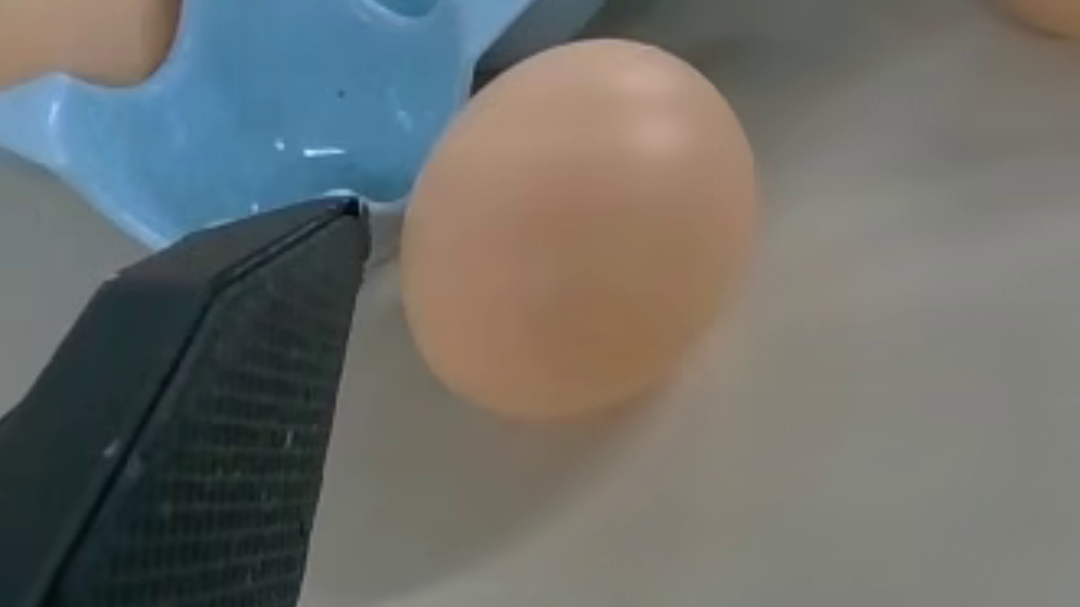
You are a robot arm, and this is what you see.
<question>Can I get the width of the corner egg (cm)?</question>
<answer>4.0</answer>
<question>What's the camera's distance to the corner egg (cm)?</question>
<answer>14.6</answer>
